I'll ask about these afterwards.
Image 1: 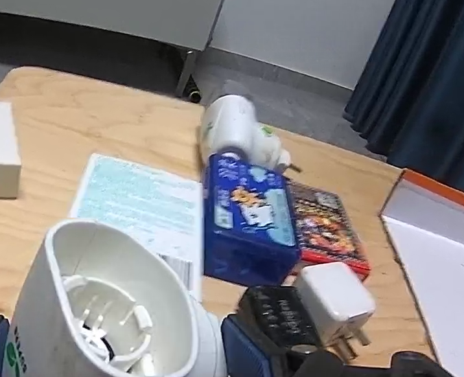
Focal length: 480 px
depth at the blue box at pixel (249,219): 10.7 inches.
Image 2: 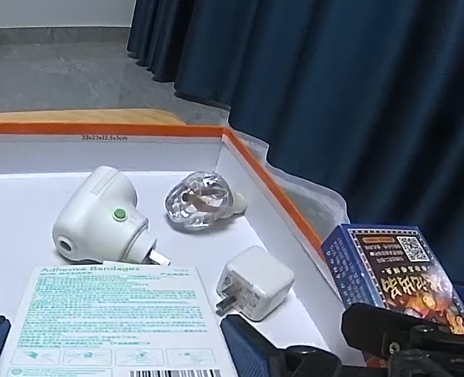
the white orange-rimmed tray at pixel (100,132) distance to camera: 15.1 inches.
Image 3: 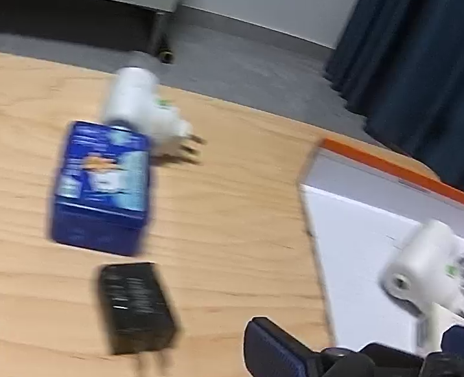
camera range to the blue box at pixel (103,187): 10.6 inches.
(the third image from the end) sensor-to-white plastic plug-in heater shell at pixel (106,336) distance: 5.2 inches.
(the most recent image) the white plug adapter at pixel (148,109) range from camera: 13.1 inches.
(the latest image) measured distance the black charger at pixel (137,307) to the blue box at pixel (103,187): 3.0 inches.
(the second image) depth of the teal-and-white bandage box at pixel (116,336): 4.9 inches.
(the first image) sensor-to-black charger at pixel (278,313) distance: 9.2 inches.
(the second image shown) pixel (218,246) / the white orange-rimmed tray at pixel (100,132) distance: 5.2 inches.
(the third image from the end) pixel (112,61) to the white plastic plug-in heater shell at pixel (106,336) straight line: 56.8 inches.
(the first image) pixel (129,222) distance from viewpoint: 9.3 inches.
